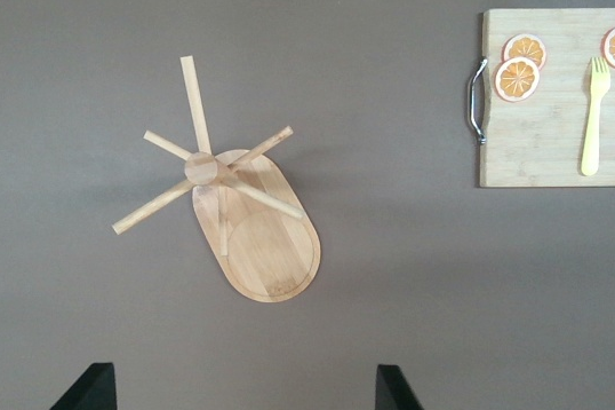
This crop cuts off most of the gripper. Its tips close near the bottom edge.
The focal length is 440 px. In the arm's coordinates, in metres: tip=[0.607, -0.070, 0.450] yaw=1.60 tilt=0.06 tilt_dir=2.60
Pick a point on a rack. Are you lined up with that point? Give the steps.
Rack: pixel (258, 239)
Where the gripper would land: (256, 255)
Error right in the picture ≈ 0.004 m
Error up in the picture ≈ 0.021 m
Picture right, in the arm's axes = (cos(yaw), sin(yaw)) = (cos(1.60), sin(1.60)) = (-0.029, 1.000)
Picture up, in the arm's axes = (-sin(yaw), cos(yaw)) = (-1.000, -0.029)
Move = error right × picture right + error up × picture up = 0.004 × (-0.029, 1.000) + 0.021 × (-1.000, -0.029) = (-0.021, 0.003) m
New position = tip + move = (0.607, -0.070) + (-0.021, 0.003) = (0.586, -0.067) m
Distance to move = √((-0.021)² + 0.003²) = 0.021 m
Lined up (within 0.02 m)? 0.021 ≥ 0.02, so no
